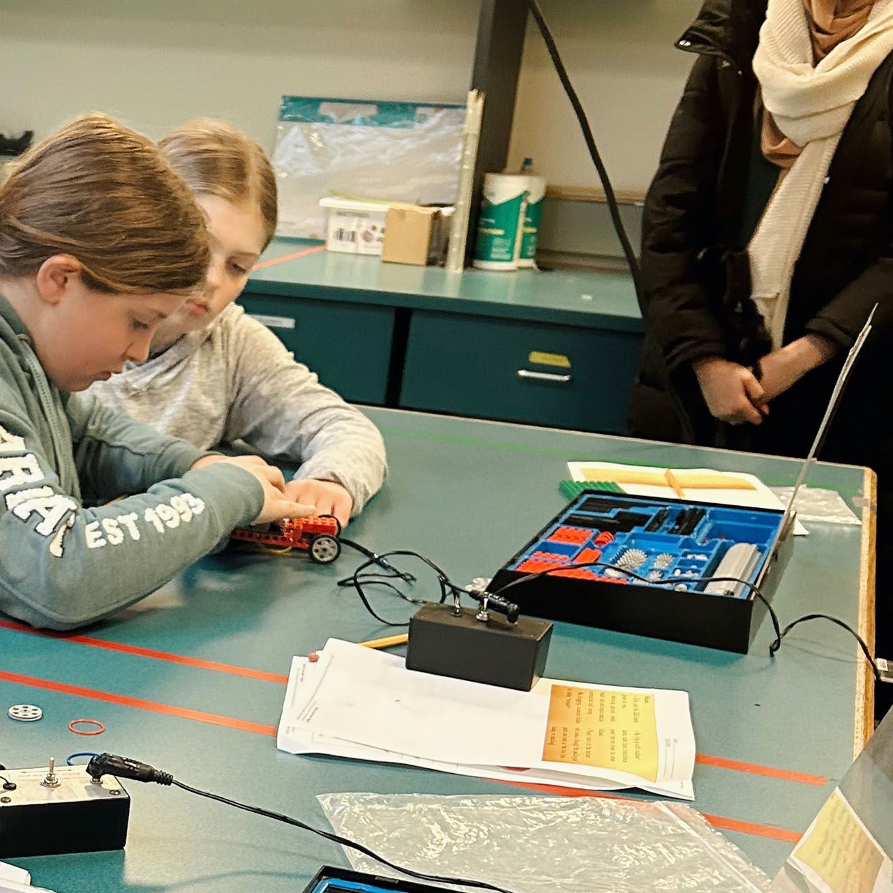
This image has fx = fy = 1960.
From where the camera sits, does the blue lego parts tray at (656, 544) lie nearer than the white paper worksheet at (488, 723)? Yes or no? no
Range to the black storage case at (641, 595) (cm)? I'd say 158.4 cm.
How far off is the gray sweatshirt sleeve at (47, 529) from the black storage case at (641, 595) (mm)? Approximately 485 mm.
